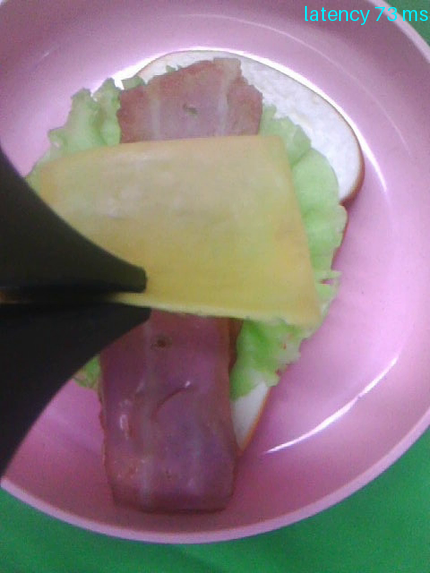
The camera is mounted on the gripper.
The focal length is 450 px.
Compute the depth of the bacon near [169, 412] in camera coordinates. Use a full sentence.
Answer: In camera coordinates, the bacon near [169, 412] has a depth of 5.8 inches.
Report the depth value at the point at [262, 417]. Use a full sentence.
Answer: The point at [262, 417] is at a depth of 6.8 inches.
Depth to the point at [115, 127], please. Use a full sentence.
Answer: From where the picture was taken, the point at [115, 127] is about 6.3 inches away.
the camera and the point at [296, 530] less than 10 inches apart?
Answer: yes
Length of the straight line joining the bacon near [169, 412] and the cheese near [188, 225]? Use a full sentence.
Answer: The segment joining the bacon near [169, 412] and the cheese near [188, 225] has a length of 2.5 inches.
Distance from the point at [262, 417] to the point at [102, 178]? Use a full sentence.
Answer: The distance separating the point at [102, 178] and the point at [262, 417] is roughly 4.1 inches.
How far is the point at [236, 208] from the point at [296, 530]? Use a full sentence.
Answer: The direct distance between the point at [236, 208] and the point at [296, 530] works out to 5.1 inches.
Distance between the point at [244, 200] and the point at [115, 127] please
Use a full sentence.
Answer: distance from the point at [244, 200] to the point at [115, 127] is roughly 2.4 inches
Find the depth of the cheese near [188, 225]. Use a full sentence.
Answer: The distance between the lens and the cheese near [188, 225] is 5.1 inches.
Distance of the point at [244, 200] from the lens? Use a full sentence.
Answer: Looking through the camera, the point at [244, 200] is about 5.3 inches away.
